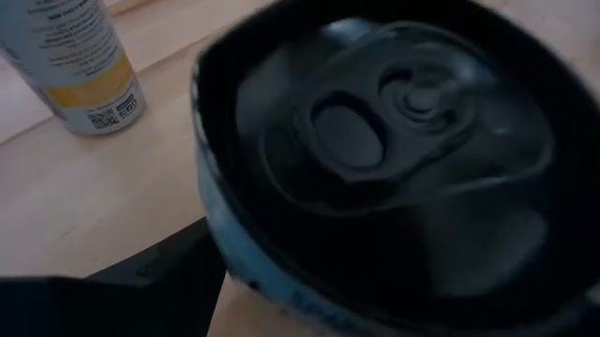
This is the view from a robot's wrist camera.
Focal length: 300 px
Q1. What's the distance from my viewpoint to the can at pixel column 61, row 47? Use a full sentence.
A1. Relative to the camera, the can at pixel column 61, row 47 sits at a depth of 15.3 centimeters.

Q2. In this camera frame, is the can at pixel column 61, row 47 above or below where the gripper is pointing, i.e. should it move up or down? Use a full sentence.
A2. For pointing at the can at pixel column 61, row 47, the required shift in the wrist image is up.

Q3. how far left-right is the can at pixel column 61, row 47 relative to the hand
Use a full sentence.
A3. For the fingers to line up with the can at pixel column 61, row 47, the hand should shift 13.3 centimeters to the left.

